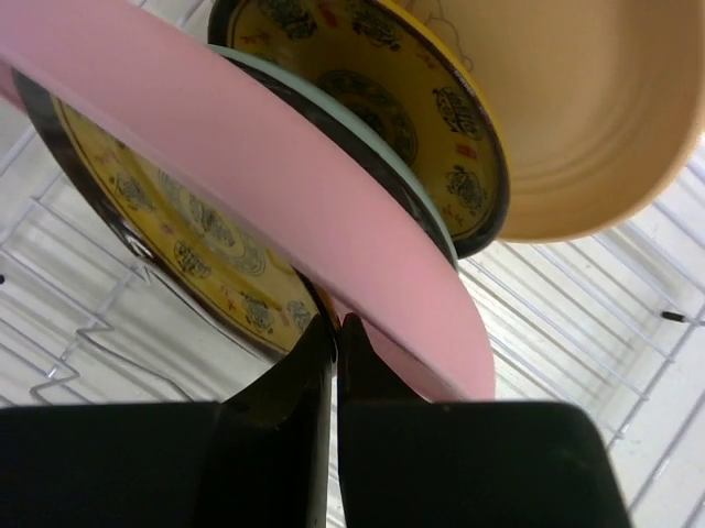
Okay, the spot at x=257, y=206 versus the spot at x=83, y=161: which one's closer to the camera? The spot at x=257, y=206.
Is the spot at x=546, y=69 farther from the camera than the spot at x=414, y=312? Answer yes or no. Yes
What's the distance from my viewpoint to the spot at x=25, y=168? Its depth is about 0.245 m.
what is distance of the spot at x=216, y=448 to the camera About 0.034 m from the camera.
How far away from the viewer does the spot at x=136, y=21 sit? Roughly 0.080 m from the viewpoint.
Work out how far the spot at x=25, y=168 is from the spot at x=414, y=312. My estimate is 0.260 m.
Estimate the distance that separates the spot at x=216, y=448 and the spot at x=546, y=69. They're about 0.153 m apart.
